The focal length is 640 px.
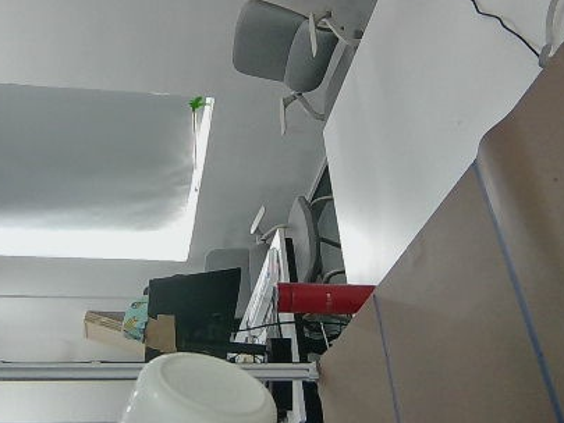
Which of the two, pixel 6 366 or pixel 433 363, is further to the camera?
pixel 6 366

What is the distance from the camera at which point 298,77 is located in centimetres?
279.9

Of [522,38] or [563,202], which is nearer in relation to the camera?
[563,202]

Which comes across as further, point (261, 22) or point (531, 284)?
point (261, 22)

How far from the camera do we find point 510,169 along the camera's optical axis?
77.1cm

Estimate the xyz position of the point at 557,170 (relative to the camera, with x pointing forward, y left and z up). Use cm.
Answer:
(68.7, -28.7, 4.4)

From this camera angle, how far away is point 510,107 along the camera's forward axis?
0.960 m

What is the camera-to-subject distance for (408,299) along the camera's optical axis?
3.398 feet

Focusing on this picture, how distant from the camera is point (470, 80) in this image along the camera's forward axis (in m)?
1.074

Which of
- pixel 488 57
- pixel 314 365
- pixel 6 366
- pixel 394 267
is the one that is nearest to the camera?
pixel 488 57

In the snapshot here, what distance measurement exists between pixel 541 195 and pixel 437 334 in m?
0.304

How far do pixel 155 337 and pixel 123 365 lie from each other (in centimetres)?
92.2

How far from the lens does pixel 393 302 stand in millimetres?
1096

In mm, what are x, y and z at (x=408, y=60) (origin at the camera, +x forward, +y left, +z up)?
(1310, -257, 308)

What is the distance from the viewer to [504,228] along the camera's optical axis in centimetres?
78.0

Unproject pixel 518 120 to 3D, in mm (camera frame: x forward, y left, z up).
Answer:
(753, -273, 106)

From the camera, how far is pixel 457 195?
893 millimetres

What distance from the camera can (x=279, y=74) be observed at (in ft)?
9.484

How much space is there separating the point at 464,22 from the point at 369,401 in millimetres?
682

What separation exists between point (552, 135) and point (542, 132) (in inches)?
0.76

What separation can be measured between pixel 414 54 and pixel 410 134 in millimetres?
159

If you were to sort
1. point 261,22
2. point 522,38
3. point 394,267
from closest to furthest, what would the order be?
1. point 522,38
2. point 394,267
3. point 261,22

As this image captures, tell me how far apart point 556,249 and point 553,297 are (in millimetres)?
50
